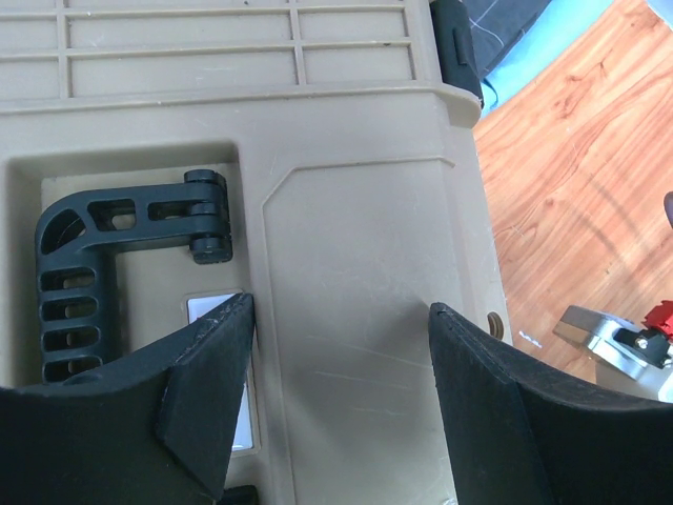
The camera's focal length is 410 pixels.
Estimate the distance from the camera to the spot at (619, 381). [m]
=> 0.248 metres.
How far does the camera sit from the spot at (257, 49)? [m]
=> 0.167 metres.
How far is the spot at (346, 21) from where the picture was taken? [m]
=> 0.174 metres.
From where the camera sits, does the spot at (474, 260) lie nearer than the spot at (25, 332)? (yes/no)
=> No.
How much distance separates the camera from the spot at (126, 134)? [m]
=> 0.153 metres.
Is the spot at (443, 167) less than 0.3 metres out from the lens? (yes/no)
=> Yes.
